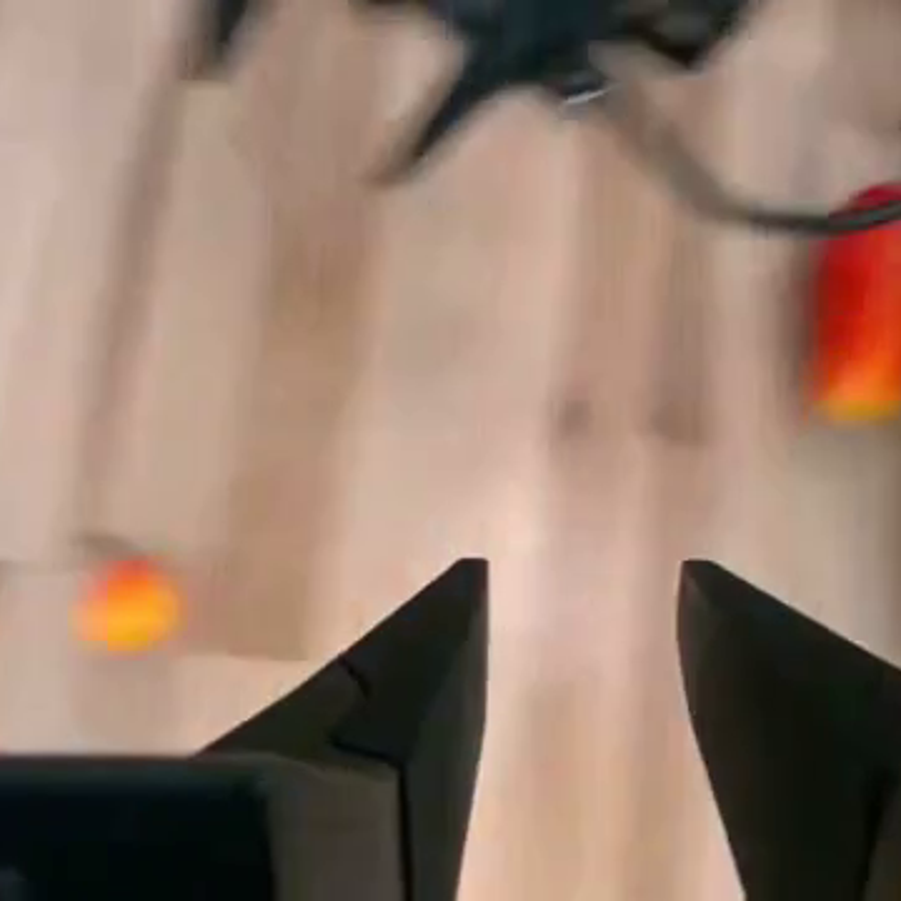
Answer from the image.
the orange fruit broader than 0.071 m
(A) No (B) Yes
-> A
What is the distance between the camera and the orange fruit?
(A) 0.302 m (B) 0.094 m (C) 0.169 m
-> A
